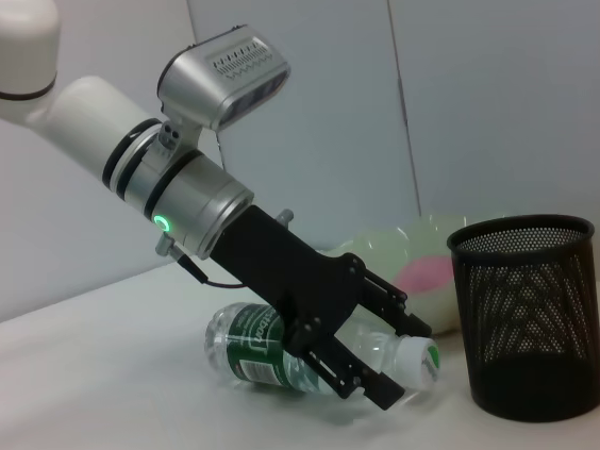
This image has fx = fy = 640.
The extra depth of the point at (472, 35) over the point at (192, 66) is 10.3in.
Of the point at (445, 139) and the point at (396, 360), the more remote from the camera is the point at (445, 139).
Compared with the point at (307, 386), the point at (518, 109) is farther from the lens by 5.7in.
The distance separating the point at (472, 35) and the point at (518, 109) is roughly 3.1in.
